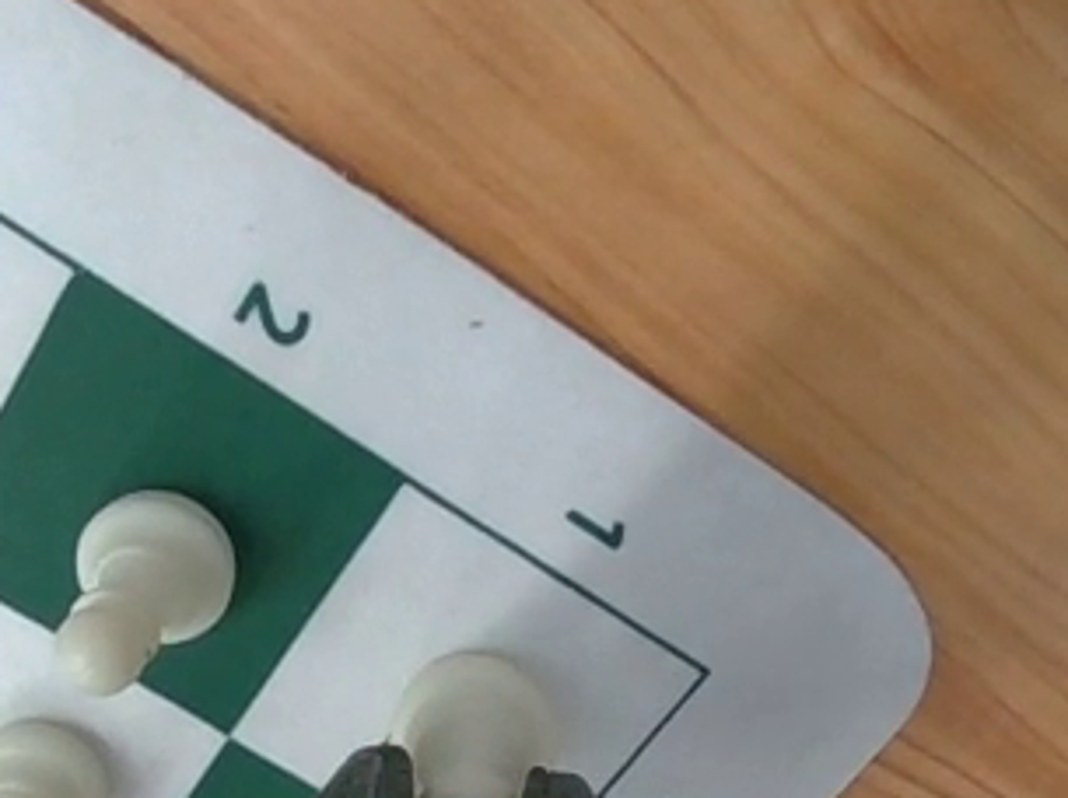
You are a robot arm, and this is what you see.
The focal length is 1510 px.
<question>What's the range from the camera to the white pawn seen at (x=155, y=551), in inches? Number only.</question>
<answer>6</answer>
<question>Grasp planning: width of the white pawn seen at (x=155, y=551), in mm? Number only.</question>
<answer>19</answer>
